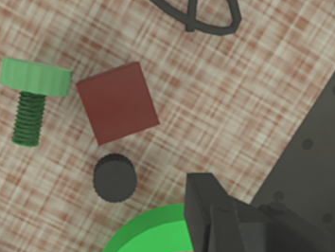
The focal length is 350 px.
Compute the depth of the bolt @ (x=31, y=101) in camera coordinates.
181 millimeters
how far away is the cap @ (x=115, y=178) from the camera in this shot
207 millimeters
Which one is closer up, the spot at (x=132, y=138) or the spot at (x=52, y=77)?
the spot at (x=52, y=77)
Say the depth of the cube @ (x=117, y=102).
181 millimeters
depth check: the spot at (x=150, y=114) vs the spot at (x=205, y=85), which is farther
the spot at (x=205, y=85)
I want to know how far the spot at (x=17, y=171) is from the camera.
212 millimeters
